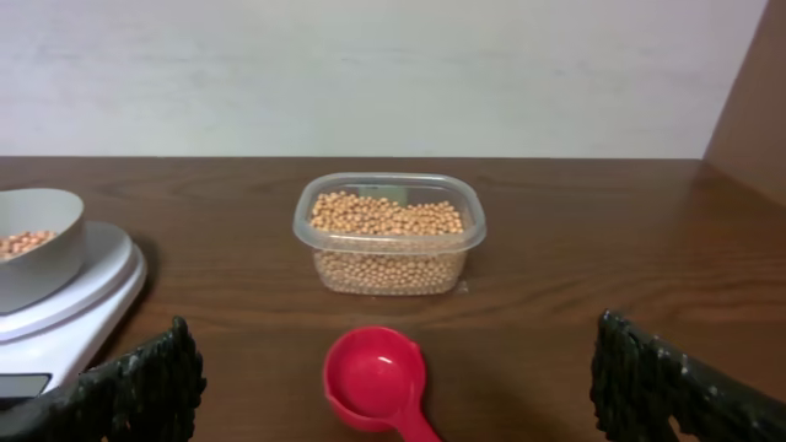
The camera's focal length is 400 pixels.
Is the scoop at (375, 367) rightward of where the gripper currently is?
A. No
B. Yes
A
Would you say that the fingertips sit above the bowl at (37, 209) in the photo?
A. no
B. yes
A
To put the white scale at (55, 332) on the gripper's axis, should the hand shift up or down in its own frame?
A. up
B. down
B
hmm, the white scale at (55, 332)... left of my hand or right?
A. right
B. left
B
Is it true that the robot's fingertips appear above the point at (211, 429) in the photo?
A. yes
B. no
A
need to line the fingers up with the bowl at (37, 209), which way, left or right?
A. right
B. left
B
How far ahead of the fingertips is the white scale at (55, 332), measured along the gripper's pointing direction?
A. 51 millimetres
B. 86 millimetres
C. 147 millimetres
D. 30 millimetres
C
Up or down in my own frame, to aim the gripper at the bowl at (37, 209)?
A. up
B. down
B
